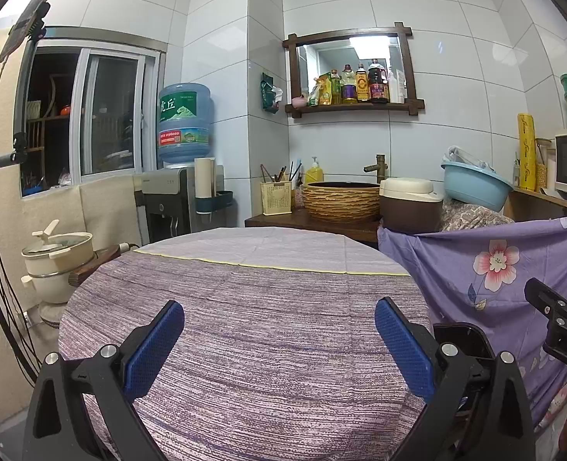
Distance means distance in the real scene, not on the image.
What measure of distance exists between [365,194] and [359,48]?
91.1 cm

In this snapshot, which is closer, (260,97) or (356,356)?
(356,356)

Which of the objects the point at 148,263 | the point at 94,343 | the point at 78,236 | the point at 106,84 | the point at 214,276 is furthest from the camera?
the point at 106,84

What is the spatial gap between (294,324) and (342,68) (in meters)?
1.33

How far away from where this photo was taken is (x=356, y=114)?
3.726ft

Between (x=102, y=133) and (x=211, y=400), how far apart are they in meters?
1.22

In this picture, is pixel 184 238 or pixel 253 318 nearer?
pixel 253 318

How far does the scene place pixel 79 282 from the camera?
1.406ft

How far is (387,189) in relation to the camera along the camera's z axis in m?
0.76

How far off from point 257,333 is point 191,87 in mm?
1041

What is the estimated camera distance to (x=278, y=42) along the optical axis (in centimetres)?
110.3

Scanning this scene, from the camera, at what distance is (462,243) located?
594 millimetres

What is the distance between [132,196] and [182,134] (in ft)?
1.32

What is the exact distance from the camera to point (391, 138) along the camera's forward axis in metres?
1.08

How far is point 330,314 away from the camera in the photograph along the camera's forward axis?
363 mm

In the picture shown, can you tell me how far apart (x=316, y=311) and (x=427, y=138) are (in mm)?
1100

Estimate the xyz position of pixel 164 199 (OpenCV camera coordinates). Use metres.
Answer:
(-0.526, -0.138, 0.961)

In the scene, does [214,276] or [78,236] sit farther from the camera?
[78,236]

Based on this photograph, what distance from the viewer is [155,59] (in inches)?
36.85

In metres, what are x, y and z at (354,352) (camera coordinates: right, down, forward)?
(0.094, 0.160, 0.275)

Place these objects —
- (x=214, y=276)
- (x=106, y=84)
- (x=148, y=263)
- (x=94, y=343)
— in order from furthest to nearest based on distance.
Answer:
(x=106, y=84), (x=148, y=263), (x=214, y=276), (x=94, y=343)

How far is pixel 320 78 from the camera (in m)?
1.09

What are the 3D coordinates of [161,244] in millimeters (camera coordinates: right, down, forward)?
(-393, 45, 697)
